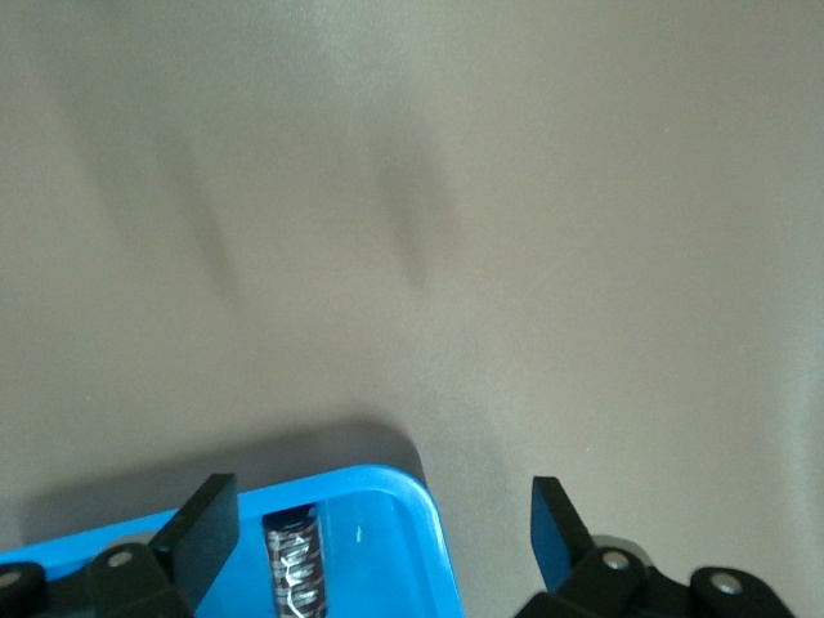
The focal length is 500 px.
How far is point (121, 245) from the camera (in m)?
0.241
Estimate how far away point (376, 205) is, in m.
0.247
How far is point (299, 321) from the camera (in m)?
0.256
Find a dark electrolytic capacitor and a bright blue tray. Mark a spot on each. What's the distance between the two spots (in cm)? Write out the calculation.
Dark electrolytic capacitor: pixel (292, 533), depth ~ 25.2 cm
Bright blue tray: pixel (388, 567), depth ~ 28.8 cm
Gap in the image plane ~ 5.8 cm
Depth gap = 28.8 - 25.2 = 3.6 cm
Distance = sqrt(gap in the image plane**2 + depth gap**2) = sqrt(5.8**2 + 3.6**2) = 6.8 cm
